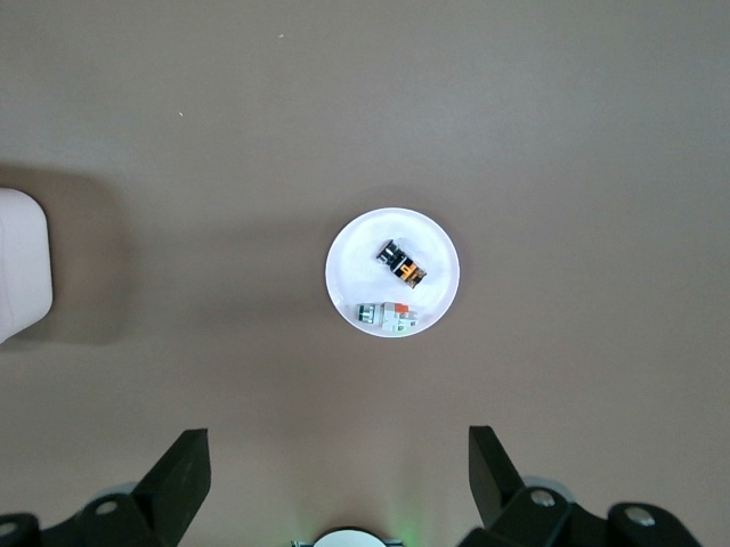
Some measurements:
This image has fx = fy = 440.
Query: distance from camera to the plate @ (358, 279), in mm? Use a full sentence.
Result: The estimated depth of the plate @ (358, 279) from the camera is 627 millimetres.
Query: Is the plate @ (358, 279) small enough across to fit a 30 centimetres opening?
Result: Yes.
